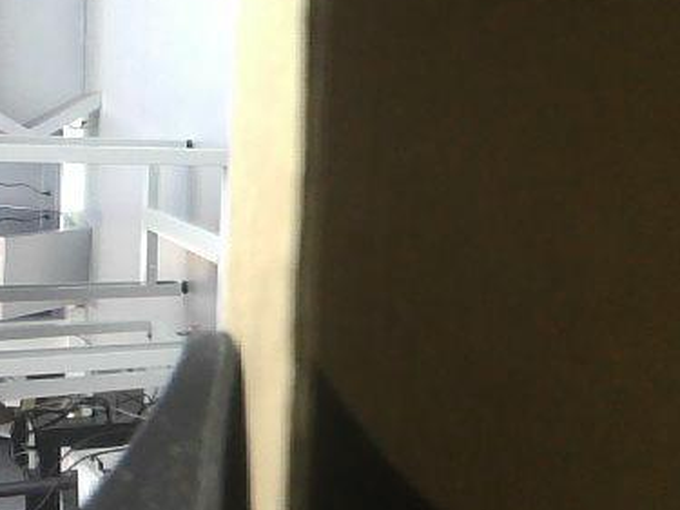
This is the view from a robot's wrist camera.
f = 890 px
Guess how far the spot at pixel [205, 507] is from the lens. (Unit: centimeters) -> 8.0
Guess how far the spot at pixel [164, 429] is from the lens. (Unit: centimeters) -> 9.1
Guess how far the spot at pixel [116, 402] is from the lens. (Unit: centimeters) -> 311.5
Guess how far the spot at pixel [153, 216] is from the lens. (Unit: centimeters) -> 363.8
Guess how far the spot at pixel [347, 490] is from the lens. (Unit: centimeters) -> 8.2
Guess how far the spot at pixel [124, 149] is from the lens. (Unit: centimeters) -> 280.2
